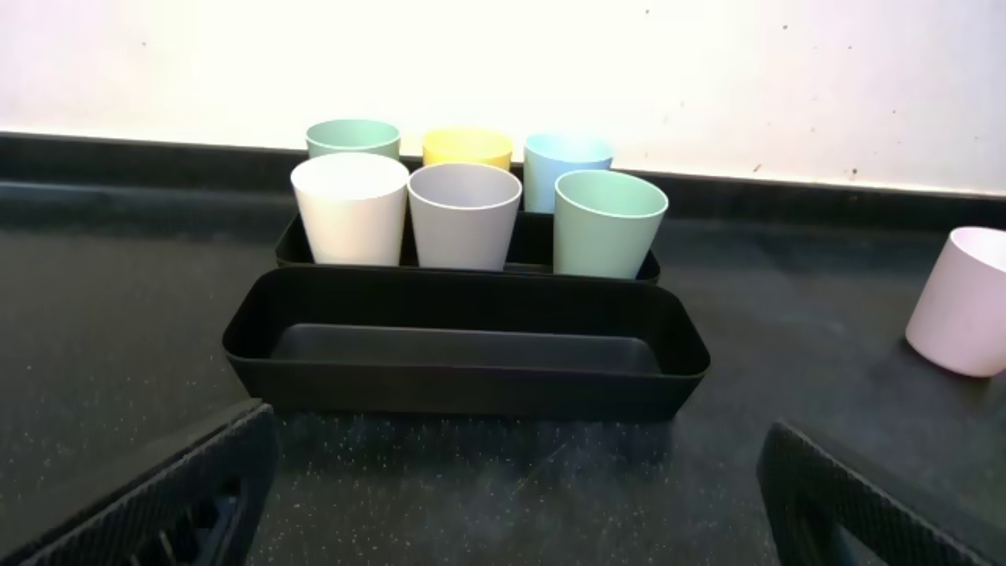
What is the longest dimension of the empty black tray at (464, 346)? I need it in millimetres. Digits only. 265
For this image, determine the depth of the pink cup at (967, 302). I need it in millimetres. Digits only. 328
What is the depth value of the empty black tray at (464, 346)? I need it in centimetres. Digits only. 33.6
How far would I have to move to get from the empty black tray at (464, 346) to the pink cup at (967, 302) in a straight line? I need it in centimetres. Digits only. 32.9
